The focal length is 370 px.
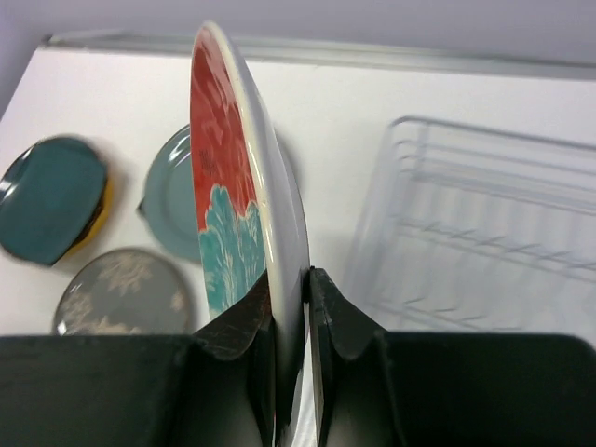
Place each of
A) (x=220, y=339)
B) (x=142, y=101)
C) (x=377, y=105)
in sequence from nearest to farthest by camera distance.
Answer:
(x=220, y=339), (x=377, y=105), (x=142, y=101)

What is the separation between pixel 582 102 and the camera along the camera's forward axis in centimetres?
44.1

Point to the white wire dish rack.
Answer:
(484,214)

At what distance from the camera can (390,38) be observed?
20.87 inches

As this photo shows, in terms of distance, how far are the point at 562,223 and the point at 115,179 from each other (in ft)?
2.039

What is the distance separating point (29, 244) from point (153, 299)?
210mm

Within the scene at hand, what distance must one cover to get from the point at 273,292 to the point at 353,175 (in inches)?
15.80

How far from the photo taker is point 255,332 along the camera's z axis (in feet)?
0.258

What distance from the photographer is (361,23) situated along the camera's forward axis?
518 millimetres

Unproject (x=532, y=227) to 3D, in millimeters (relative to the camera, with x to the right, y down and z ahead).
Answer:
(271, 6, 415)

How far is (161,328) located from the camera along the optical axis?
49.0cm

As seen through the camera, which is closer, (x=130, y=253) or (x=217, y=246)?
(x=217, y=246)

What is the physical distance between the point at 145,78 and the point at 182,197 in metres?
0.265

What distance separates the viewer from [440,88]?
1.622ft

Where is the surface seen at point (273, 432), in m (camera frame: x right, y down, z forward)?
(-0.006, 0.056, 0.097)

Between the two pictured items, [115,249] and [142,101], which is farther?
[142,101]

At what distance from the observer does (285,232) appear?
108 mm

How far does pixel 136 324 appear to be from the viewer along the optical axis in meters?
0.503
